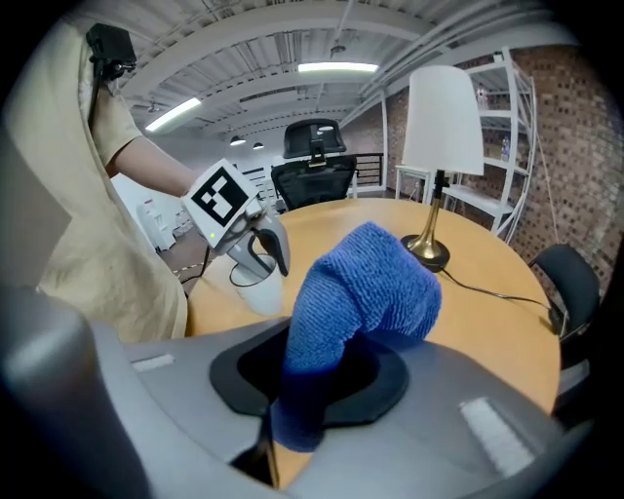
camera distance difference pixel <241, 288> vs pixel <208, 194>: 0.068 metres
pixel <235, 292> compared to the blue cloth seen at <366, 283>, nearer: the blue cloth seen at <366, 283>
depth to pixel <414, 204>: 0.611 metres
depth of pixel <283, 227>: 0.248 metres
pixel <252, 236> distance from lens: 0.213 metres
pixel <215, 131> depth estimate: 3.423 metres
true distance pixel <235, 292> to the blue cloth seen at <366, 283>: 0.322 metres
